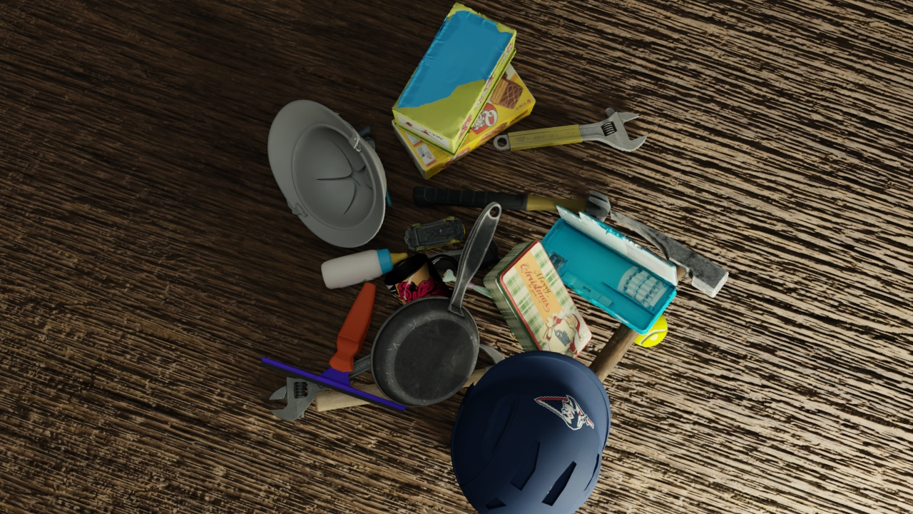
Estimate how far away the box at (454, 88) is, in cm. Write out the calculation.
Edge pixels: (491, 19), (420, 138)
Real span across the line of sight ~ 22.9 cm
Span in pixels = sqrt((491 - 420)**2 + (138 - 19)**2) = 139 px
Focal length ~ 650 px
Distance from the camera = focal length * real span / span in pixels = 650 * 22.9 / 139 = 107.1 cm
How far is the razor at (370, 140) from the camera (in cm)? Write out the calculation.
Edge pixels: (364, 128), (387, 206)
Real span across the line of sight ~ 14.3 cm
Span in pixels = sqrt((387 - 364)**2 + (206 - 128)**2) = 81 px
Distance from the camera = focal length * real span / span in pixels = 650 * 14.3 / 81 = 114.8 cm
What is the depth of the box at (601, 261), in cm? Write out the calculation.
Edge pixels: (545, 234), (667, 306)
Real span across the line of sight ~ 22.2 cm
Span in pixels = sqrt((667 - 545)**2 + (306 - 234)**2) = 142 px
Distance from the camera = focal length * real span / span in pixels = 650 * 22.2 / 142 = 101.6 cm
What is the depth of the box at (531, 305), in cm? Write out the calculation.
Edge pixels: (513, 247), (575, 357)
Real span across the line of sight ~ 20.4 cm
Span in pixels = sqrt((575 - 513)**2 + (357 - 247)**2) = 126 px
Distance from the camera = focal length * real span / span in pixels = 650 * 20.4 / 126 = 105.2 cm
